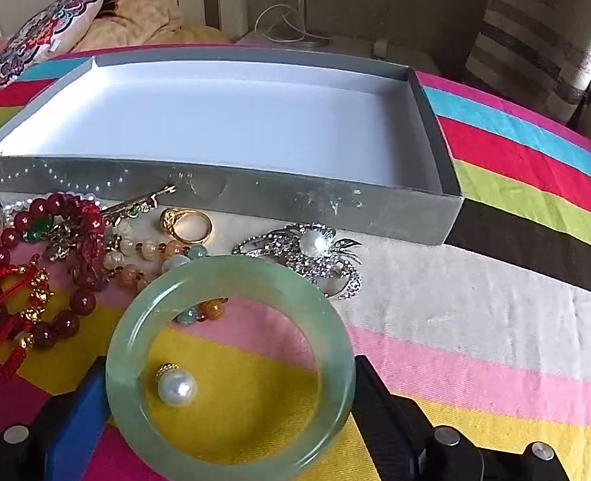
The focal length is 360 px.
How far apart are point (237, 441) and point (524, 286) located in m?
0.161

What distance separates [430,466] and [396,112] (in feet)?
0.827

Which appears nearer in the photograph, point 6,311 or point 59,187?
point 6,311

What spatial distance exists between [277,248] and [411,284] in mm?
64

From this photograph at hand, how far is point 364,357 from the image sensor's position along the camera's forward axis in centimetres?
11.0

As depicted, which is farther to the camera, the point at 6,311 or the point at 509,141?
the point at 509,141

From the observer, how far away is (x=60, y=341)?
0.124 metres

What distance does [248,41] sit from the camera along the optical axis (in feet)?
2.759

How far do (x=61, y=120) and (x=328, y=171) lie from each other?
0.216 metres

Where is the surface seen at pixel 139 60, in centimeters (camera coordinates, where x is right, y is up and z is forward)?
(-13.5, 17.0, 28.4)

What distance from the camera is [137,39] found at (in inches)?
30.49

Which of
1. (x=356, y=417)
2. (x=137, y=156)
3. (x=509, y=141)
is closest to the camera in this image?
(x=356, y=417)

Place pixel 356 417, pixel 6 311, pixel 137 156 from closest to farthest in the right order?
pixel 356 417
pixel 6 311
pixel 137 156

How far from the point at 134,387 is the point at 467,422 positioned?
4.82 inches

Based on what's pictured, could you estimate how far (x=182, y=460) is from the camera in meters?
0.085

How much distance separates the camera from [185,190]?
0.171 meters

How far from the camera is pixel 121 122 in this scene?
240mm

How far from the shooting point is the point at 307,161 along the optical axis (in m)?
0.214

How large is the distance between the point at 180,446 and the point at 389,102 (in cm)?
27.6

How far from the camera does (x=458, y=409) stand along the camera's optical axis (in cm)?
12.2

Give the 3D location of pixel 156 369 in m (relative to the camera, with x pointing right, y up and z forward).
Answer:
(-0.051, -0.049, 0.123)

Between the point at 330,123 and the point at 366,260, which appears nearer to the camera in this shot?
the point at 366,260

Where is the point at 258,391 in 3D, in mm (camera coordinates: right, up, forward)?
(-12, -54, 122)
